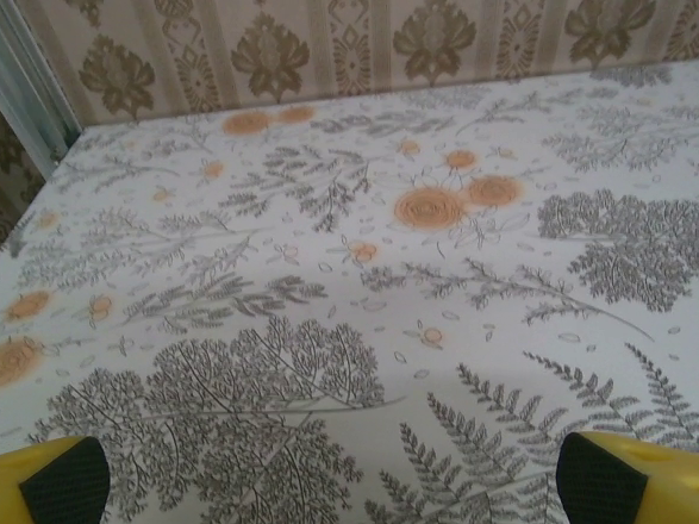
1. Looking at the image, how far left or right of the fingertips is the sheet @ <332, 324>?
3 mm right
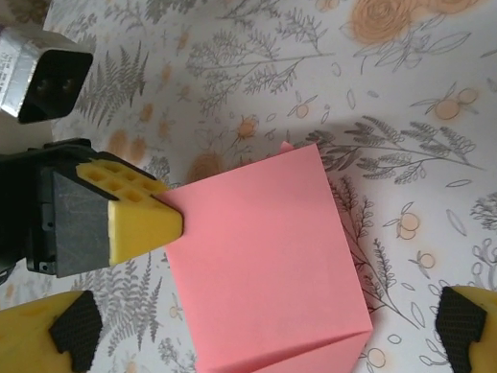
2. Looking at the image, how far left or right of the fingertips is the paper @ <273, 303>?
4 mm right
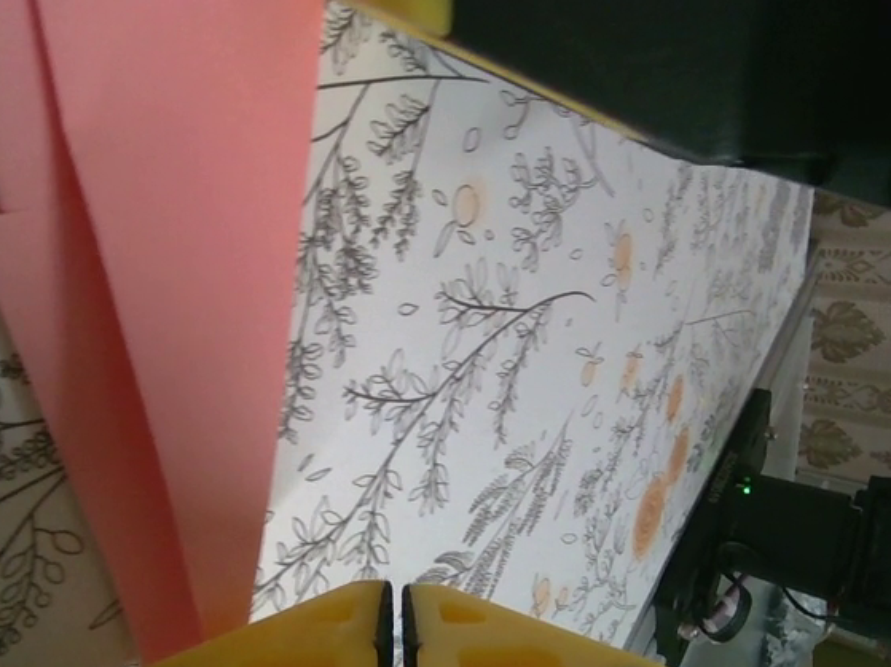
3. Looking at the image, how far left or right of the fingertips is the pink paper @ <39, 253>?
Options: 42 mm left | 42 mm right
42 mm left
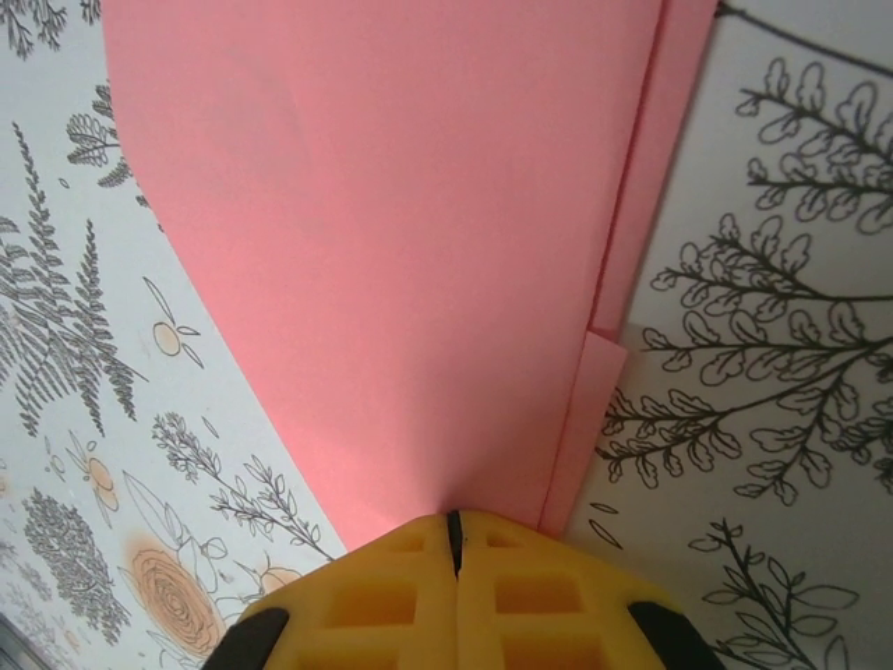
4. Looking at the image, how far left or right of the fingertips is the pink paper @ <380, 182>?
11 mm left
